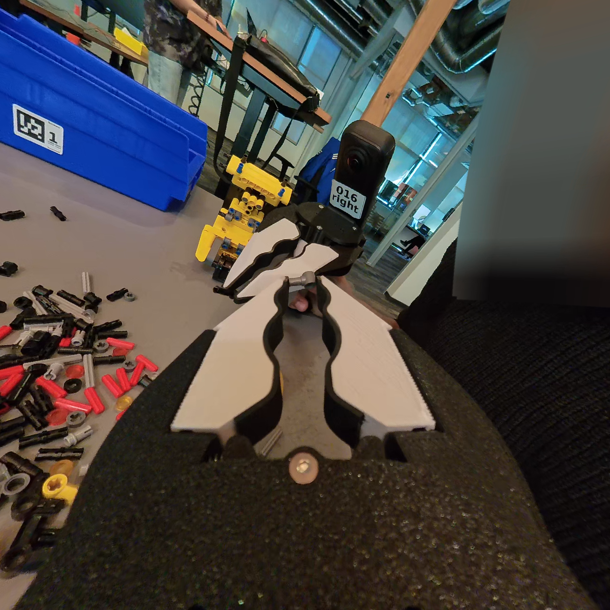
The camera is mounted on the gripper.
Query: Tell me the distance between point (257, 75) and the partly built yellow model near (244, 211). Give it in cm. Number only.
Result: 140.2
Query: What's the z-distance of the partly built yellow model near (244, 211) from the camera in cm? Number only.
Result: 29.2
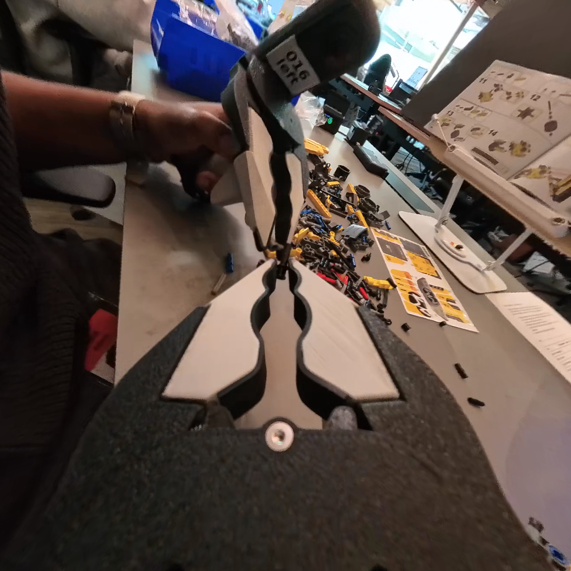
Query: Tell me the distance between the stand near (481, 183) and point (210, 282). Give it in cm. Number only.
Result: 44.5
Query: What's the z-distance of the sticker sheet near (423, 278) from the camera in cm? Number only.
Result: 37.5
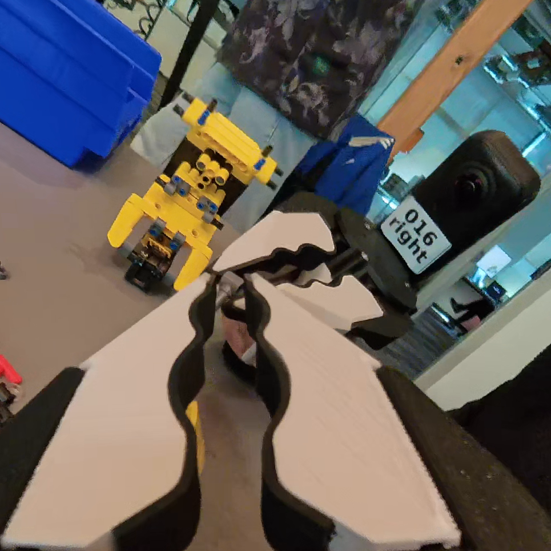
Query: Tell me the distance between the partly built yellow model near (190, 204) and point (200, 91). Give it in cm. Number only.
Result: 111.6
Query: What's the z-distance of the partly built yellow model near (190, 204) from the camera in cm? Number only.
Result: 34.0
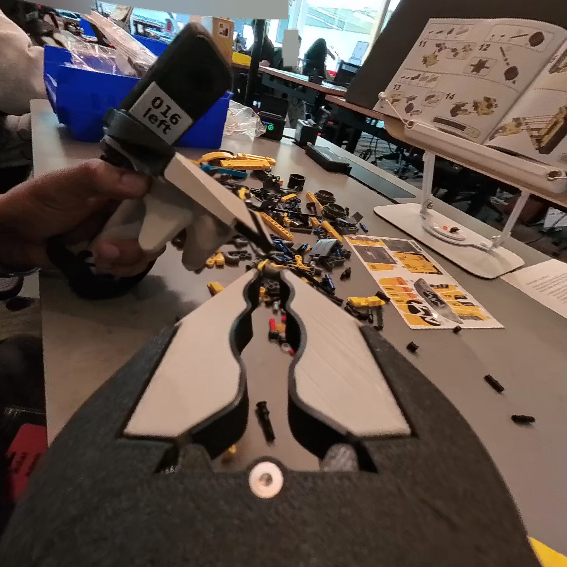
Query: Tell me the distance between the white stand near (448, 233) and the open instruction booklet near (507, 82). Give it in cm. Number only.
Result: 20.2
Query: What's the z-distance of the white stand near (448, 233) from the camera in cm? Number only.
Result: 49.6
